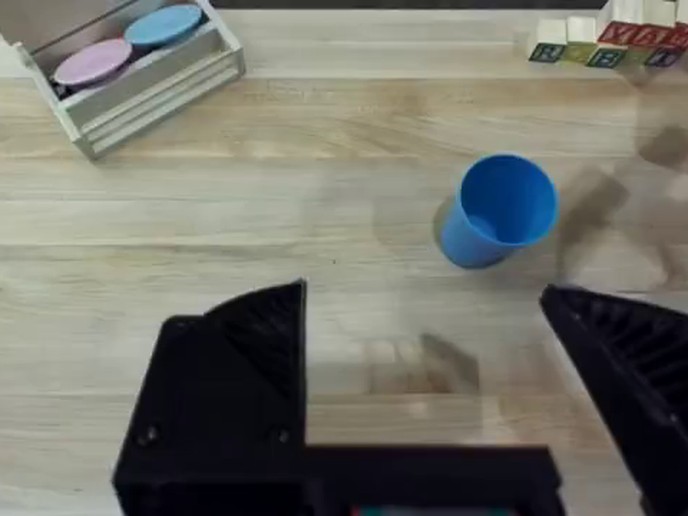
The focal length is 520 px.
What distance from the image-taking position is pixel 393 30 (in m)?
0.575

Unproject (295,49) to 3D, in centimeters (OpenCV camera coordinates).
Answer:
(-5.2, -22.5, 56.4)

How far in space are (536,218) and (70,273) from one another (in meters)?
0.435

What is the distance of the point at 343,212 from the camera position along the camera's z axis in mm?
510

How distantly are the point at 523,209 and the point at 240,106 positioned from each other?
298mm

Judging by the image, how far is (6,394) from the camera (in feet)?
1.525

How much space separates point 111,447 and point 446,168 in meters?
0.411

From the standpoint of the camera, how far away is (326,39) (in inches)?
22.35

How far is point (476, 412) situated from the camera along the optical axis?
1.509ft

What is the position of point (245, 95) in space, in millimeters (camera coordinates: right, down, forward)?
(-104, -171, 546)

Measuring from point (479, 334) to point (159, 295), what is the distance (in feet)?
0.992

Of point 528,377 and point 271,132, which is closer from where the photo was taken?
point 528,377

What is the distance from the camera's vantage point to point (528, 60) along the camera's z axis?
1.870 ft

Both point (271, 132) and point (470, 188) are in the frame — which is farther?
point (271, 132)

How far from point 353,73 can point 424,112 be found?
0.284ft

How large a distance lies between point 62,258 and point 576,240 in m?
0.503

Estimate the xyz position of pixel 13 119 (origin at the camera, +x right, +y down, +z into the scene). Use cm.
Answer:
(-35.9, -15.0, 54.6)

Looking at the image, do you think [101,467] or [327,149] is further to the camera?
[327,149]

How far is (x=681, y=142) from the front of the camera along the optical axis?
0.550m

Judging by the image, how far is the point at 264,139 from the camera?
52.8 cm

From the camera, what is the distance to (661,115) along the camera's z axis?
0.558m
